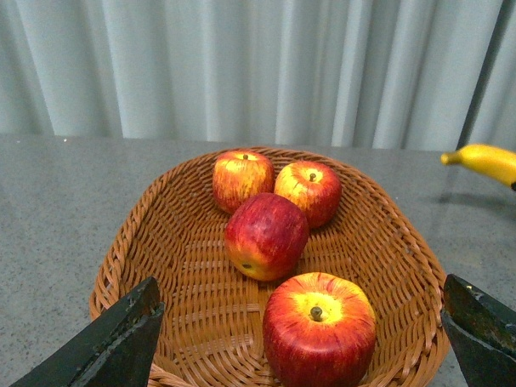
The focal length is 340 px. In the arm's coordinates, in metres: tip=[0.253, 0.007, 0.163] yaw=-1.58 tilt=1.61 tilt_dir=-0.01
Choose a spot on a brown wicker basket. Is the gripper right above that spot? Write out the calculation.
Brown wicker basket: pixel (209, 361)
Where the gripper would land: below the picture
Error right in the picture ≈ -0.041 m
Error up in the picture ≈ 0.076 m
Picture right, in the arm's axes = (cos(yaw), sin(yaw)) = (cos(-1.58), sin(-1.58)) = (-0.009, -1.000)
Picture up, in the arm's axes = (-sin(yaw), cos(yaw)) = (1.000, -0.009)
Move = error right * picture right + error up * picture up = -0.041 * (-0.009, -1.000) + 0.076 * (1.000, -0.009) = (0.076, 0.040) m
Target = tip + move = (0.253, 0.007) + (0.076, 0.040) = (0.329, 0.047) m
Length of the move = sqrt(0.076^2 + 0.040^2) = 0.086 m
Lined up (within 0.02 m)? 0.086 >= 0.02, so no
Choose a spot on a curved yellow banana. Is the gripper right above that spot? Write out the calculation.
Curved yellow banana: pixel (498, 163)
Where the gripper would land: below the picture
Error right in the picture ≈ 0.252 m
Error up in the picture ≈ 0.271 m
Picture right, in the arm's axes = (cos(yaw), sin(yaw)) = (cos(-1.58), sin(-1.58)) = (-0.009, -1.000)
Picture up, in the arm's axes = (-sin(yaw), cos(yaw)) = (1.000, -0.009)
Move = error right * picture right + error up * picture up = 0.252 * (-0.009, -1.000) + 0.271 * (1.000, -0.009) = (0.269, -0.254) m
Target = tip + move = (0.253, 0.007) + (0.269, -0.254) = (0.522, -0.247) m
Length of the move = sqrt(0.269^2 + (-0.254)^2) = 0.370 m
Lined up (within 0.02 m)? 0.370 >= 0.02, so no
